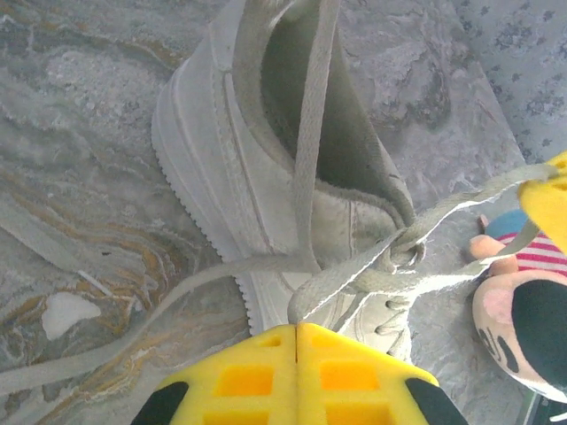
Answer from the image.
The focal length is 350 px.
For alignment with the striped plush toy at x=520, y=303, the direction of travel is right.
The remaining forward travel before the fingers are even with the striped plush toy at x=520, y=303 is 147 millimeters.
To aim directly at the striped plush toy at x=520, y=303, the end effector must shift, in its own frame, down.
